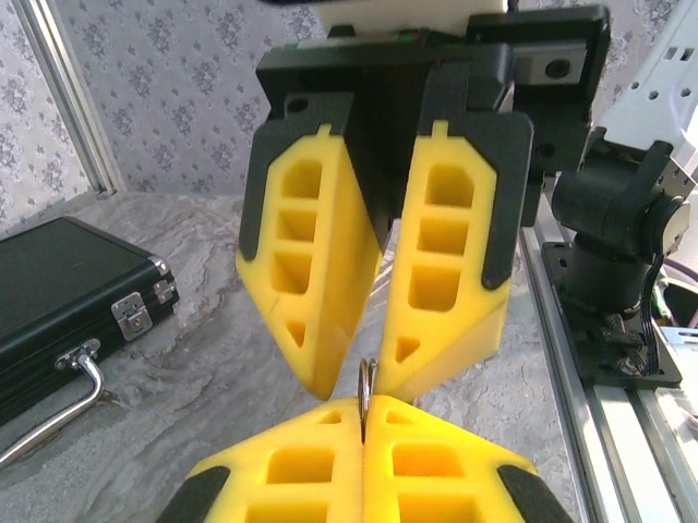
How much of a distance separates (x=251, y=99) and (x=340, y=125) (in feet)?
2.09

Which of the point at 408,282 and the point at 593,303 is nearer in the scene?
the point at 408,282

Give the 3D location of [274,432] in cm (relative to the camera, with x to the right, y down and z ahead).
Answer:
(-1.4, 3.0, 7.5)

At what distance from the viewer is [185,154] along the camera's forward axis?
0.76m

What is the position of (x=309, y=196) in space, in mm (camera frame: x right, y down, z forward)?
(-12, -18, 116)

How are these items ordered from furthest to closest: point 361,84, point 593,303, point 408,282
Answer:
point 593,303, point 361,84, point 408,282

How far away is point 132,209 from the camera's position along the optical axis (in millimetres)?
655

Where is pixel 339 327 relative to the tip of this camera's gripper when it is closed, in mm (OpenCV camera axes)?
(-5, -18, 21)

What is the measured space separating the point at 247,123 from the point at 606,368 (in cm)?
61.6

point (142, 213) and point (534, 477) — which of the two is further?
point (142, 213)

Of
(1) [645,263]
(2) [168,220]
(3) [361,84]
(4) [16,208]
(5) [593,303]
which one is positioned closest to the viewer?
(3) [361,84]

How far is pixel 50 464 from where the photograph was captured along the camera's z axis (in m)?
0.29

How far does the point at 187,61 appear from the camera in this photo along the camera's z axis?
2.194 ft

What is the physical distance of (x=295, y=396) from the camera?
13.10 inches

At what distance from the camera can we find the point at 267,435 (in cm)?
7.4

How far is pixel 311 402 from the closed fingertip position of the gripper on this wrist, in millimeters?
247

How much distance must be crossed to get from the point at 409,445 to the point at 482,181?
0.06 m

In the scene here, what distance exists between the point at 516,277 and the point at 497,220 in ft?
1.24

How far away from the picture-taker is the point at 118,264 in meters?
0.39

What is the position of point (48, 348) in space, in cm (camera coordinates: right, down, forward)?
(-23.9, 6.7, 33.0)

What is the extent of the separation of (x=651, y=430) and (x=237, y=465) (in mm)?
324

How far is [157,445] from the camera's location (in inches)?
11.93

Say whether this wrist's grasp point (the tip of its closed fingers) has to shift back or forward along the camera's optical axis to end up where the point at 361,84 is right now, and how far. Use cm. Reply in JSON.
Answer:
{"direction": "forward", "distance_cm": 2.3}

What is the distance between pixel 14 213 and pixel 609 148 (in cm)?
78.9

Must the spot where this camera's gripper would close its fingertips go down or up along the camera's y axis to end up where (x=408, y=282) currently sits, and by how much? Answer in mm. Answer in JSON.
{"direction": "up", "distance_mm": 30}

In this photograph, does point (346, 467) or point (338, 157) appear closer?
point (346, 467)

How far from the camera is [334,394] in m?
0.33
